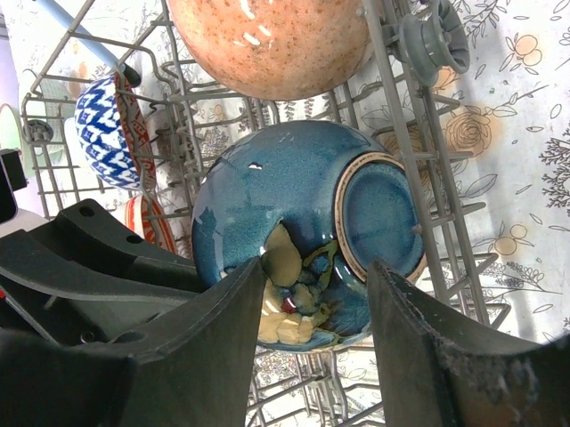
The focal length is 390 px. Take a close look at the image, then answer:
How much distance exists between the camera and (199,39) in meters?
0.201

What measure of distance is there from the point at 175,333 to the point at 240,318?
30mm

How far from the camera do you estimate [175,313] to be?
92 millimetres

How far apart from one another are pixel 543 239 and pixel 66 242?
0.261m

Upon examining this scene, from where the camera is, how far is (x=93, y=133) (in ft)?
1.107

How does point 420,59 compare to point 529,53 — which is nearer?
point 420,59

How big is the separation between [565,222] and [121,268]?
23.4 cm

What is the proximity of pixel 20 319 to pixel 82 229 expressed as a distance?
0.052 meters

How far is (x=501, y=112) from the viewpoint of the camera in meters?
0.200

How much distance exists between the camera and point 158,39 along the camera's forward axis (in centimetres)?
42.0

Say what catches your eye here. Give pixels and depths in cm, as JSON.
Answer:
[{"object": "speckled pinkish bowl", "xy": [282, 44], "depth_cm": 18.7}, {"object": "dark blue bowl", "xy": [291, 187], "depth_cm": 16.5}]

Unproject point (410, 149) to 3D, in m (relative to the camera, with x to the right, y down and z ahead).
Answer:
(0.047, -0.024, 0.143)

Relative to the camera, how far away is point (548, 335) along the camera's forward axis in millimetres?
197

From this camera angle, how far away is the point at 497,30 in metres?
0.196

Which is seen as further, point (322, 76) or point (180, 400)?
point (322, 76)

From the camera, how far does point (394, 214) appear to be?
0.165 m

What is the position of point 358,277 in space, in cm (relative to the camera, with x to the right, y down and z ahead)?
(3.1, 2.7, 15.9)

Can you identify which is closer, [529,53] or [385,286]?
[385,286]
